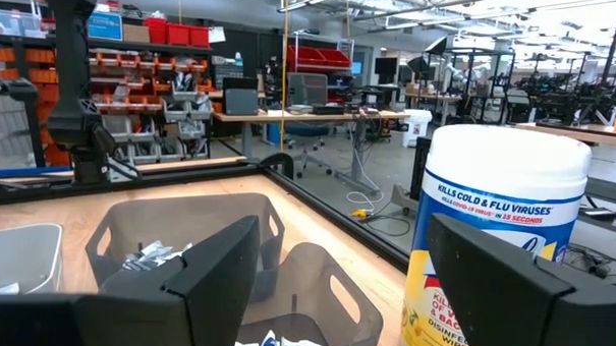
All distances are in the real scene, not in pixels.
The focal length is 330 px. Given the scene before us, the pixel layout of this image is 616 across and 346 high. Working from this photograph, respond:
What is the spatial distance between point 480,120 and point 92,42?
14.514 ft

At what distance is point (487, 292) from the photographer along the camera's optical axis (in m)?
0.075

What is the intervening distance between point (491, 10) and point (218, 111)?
14.954 ft

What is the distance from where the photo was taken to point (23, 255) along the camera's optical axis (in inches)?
14.66

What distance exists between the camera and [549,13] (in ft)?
15.148

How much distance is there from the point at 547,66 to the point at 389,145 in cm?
253.4

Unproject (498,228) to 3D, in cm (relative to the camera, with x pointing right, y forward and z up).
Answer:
(12.6, 21.6, -3.7)

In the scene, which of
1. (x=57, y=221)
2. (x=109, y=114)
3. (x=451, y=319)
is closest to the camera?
(x=451, y=319)

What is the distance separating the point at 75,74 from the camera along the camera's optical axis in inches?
22.83

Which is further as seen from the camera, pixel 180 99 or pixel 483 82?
pixel 483 82

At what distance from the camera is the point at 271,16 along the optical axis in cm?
474.8

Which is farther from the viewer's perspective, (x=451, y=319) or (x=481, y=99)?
(x=481, y=99)

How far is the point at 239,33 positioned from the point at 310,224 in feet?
13.416

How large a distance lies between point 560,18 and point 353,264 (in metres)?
5.919

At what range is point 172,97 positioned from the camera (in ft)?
6.960

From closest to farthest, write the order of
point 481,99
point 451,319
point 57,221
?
point 451,319 → point 57,221 → point 481,99

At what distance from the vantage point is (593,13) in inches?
175.19

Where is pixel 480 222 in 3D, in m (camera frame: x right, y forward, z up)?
(0.116, 0.220, -0.033)

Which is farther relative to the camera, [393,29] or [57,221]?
[393,29]

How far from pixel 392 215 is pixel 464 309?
254.5cm

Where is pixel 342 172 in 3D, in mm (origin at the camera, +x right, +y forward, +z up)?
(358, 3413, 5)

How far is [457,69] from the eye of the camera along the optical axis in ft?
15.565

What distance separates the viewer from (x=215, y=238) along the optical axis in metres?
0.083
